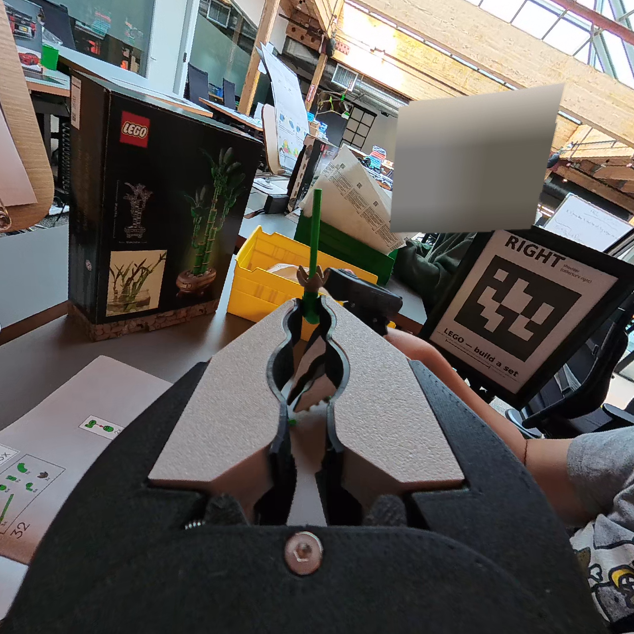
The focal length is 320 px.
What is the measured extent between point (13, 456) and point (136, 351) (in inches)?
6.44

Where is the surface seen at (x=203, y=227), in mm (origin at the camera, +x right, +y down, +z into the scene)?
(-145, -113, 413)

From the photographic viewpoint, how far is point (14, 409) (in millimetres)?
281

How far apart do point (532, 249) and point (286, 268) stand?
1.442 feet

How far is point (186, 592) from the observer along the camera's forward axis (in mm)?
44

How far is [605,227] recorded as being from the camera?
3257 millimetres

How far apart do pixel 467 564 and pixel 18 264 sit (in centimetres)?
59.1

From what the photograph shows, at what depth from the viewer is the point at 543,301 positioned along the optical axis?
0.580 meters

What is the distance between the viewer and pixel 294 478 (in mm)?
336

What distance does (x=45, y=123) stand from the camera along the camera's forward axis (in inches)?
74.23

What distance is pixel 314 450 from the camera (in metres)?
0.381

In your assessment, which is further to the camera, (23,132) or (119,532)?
(23,132)

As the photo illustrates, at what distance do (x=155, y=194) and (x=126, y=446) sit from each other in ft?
1.103

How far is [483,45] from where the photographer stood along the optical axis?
5.168 metres

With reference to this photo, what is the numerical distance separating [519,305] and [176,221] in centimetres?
59.4

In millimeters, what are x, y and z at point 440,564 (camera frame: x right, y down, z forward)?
(19, 38, 47)

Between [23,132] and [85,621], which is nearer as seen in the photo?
[85,621]

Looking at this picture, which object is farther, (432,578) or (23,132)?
(23,132)

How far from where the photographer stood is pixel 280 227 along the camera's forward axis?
3.355 feet

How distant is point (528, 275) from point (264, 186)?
1.112m

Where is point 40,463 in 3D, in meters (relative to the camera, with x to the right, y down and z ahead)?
(-0.222, 0.118, 0.250)
